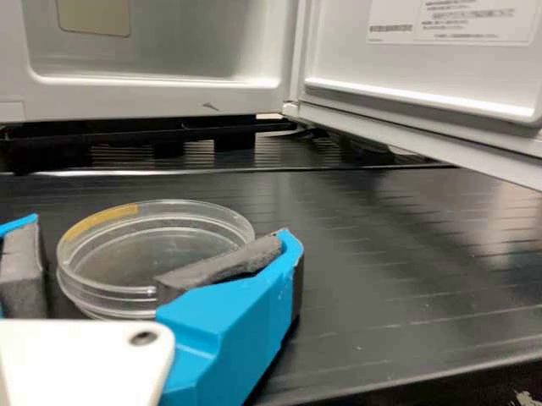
farther item, point x=235, y=62 vs point x=259, y=219: Point x=235, y=62
point x=259, y=219 ↔ point x=231, y=195 distance: 0.053 meters
point x=415, y=123 ↔ point x=78, y=39 distance: 0.546 meters
